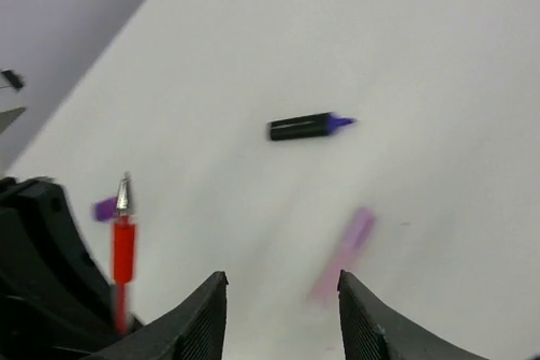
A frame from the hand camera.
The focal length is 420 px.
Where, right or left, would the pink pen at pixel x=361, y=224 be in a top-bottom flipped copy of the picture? right
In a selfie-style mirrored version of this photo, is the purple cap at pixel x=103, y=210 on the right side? yes
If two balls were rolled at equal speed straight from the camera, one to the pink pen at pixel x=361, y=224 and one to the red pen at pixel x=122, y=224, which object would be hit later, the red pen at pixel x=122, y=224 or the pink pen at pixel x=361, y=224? the pink pen
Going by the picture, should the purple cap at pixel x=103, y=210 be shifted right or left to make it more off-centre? left
